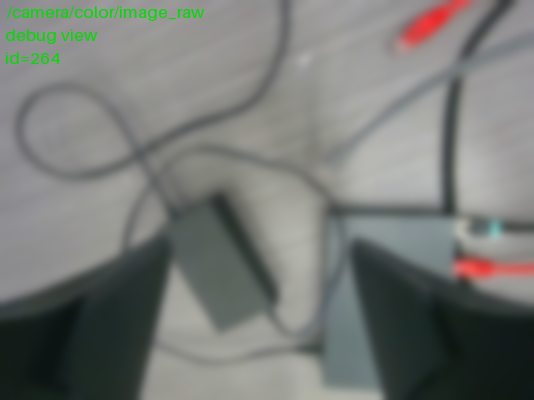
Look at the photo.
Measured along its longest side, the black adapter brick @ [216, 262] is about 10.4cm.
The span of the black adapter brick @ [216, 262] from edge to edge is 6.4cm.
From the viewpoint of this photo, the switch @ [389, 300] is 10.2cm away.
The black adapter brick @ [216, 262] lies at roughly 26.5cm from the camera.
